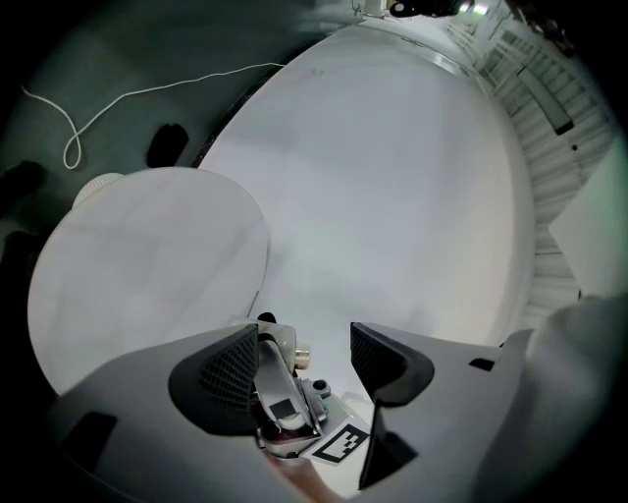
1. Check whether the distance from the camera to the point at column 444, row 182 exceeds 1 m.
no
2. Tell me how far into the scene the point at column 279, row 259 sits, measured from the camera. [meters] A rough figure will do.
0.58
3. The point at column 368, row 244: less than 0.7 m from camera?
yes
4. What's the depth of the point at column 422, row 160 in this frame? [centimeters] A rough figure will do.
58
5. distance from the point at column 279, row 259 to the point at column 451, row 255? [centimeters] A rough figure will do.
77
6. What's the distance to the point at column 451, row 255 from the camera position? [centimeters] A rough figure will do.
54
